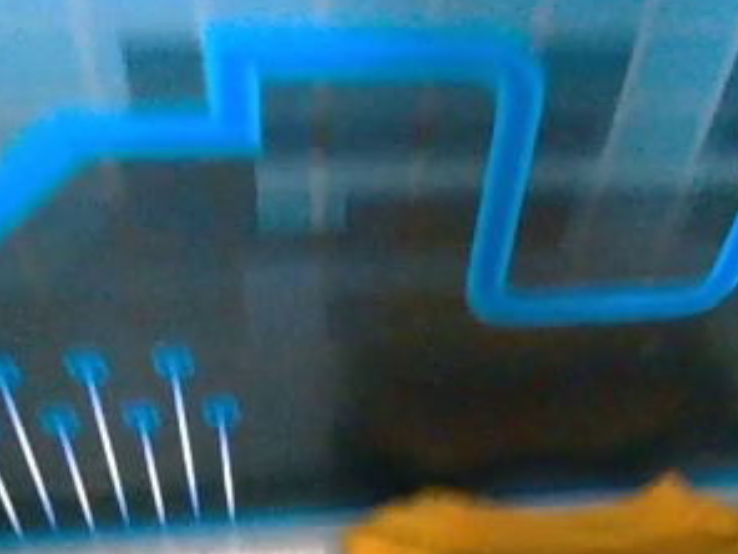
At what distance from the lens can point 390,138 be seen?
36.0cm

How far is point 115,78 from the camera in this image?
0.330 metres

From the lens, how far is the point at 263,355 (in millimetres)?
443

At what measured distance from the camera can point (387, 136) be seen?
0.359m

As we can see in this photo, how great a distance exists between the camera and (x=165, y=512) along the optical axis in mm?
530

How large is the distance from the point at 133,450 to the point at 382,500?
0.140 meters

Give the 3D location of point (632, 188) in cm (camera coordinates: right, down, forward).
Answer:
(10.8, -3.6, 39.0)

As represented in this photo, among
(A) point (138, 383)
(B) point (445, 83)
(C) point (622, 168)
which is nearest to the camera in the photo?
(B) point (445, 83)

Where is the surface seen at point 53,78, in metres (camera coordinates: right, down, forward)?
(-0.102, -0.064, 0.327)

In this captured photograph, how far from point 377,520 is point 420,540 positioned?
2.5 cm

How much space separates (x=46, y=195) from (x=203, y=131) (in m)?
0.064

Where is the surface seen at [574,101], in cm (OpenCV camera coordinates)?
(7.6, -6.5, 35.5)

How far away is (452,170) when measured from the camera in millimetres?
374

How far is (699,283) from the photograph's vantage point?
1.439 feet

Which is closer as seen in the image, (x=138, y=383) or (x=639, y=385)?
(x=138, y=383)

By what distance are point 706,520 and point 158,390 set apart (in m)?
0.302

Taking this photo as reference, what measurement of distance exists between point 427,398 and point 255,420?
0.277 feet

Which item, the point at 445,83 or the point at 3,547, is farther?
the point at 3,547

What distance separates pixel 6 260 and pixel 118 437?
0.412ft

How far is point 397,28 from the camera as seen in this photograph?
0.326 meters

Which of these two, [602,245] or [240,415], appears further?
[240,415]

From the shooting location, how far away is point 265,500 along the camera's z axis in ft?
1.745

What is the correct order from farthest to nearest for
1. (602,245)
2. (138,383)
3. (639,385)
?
(639,385) → (138,383) → (602,245)
